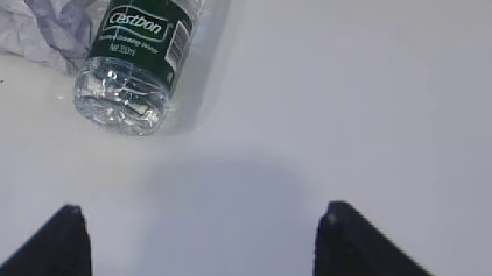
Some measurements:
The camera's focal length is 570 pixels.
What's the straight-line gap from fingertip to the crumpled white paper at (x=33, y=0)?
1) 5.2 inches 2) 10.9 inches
2

